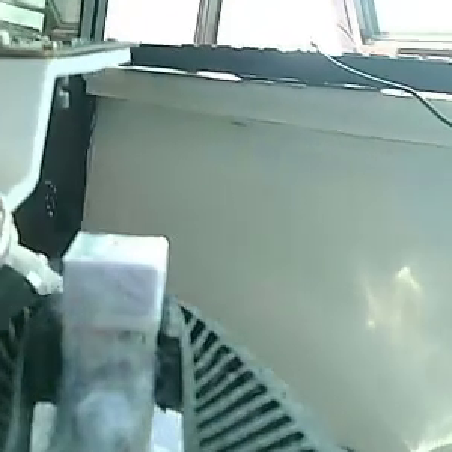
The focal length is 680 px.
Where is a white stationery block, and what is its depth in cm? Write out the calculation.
Position in the image: (113, 277)
Edge pixels: (59, 387), (154, 395)
Span in pixels = √((154 − 59)² + (395 − 387)²) = 95 px
Physical span ≈ 1.6 cm
Distance from the camera = focal length × physical span / span in pixels = 680 × 1.6 / 95 = 11.5 cm
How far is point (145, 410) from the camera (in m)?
0.117
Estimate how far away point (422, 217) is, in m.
0.471
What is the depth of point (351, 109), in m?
0.475
